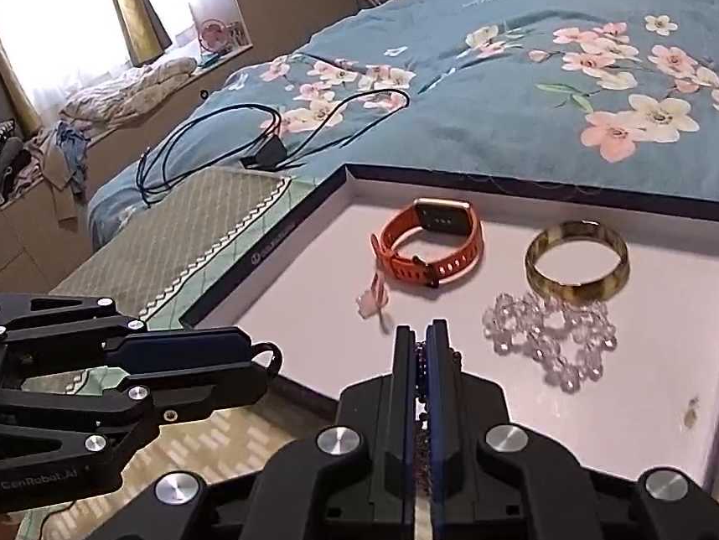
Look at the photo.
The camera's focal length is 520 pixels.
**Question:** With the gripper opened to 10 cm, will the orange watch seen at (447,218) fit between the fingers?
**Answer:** Yes

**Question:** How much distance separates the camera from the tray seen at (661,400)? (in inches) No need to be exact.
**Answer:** It's roughly 8 in from the lens.

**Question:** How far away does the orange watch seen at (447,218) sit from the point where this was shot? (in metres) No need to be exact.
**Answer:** 0.34 m, roughly.

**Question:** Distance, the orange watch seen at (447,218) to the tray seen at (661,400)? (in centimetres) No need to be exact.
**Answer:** I'd say 18 cm.

